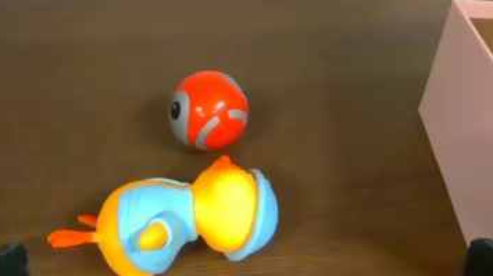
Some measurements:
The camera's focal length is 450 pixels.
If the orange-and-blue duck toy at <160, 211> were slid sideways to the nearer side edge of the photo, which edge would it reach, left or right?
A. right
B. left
B. left
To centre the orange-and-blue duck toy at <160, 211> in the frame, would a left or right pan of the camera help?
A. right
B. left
B. left
